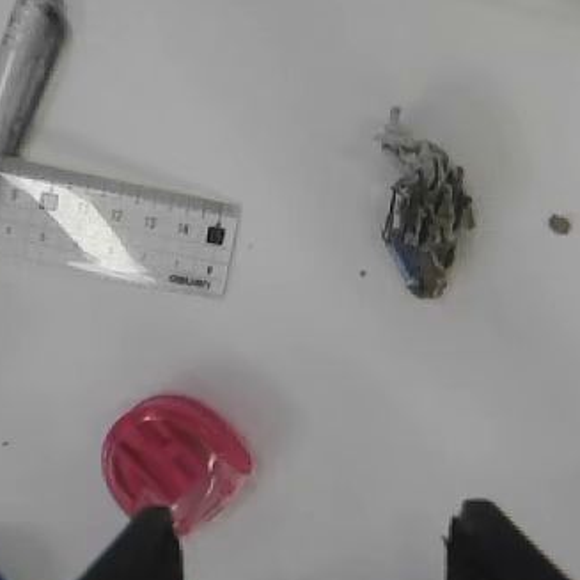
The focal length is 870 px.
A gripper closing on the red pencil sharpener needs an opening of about 1.6 inches.
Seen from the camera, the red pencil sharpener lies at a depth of 10.1 inches.
